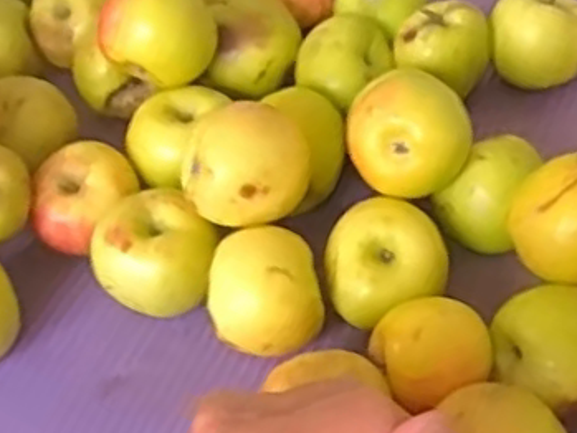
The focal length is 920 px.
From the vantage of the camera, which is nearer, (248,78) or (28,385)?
(28,385)

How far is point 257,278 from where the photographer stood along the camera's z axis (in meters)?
0.428

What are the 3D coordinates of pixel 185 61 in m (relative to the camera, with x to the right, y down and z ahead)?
(-0.057, -0.086, 0.525)

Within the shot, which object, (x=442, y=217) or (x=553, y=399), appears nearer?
(x=553, y=399)

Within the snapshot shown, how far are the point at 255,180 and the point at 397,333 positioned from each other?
0.098 meters

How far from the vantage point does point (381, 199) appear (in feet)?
1.503

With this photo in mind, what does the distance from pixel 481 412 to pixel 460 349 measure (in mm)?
46

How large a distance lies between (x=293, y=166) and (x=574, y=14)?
0.689 feet

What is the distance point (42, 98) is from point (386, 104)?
206 millimetres

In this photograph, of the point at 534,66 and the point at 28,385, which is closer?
the point at 28,385

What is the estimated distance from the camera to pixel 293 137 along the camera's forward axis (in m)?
0.448

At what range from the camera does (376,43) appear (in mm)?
547

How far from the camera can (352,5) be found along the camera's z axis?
0.574 metres

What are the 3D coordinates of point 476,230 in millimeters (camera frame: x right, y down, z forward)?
(97, 7, 470)

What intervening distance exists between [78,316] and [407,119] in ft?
0.664

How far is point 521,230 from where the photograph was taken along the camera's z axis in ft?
1.375

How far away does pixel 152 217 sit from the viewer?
1.540ft

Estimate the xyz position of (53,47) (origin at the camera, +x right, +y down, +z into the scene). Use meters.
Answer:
(-0.144, -0.104, 0.589)

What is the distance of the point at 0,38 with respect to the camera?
0.588 meters

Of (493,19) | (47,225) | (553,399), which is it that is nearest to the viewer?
(553,399)

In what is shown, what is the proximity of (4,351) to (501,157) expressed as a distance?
268mm

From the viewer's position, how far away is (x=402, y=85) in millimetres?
437

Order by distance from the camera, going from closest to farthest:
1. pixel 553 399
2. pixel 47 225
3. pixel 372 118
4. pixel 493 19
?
pixel 553 399 → pixel 372 118 → pixel 47 225 → pixel 493 19
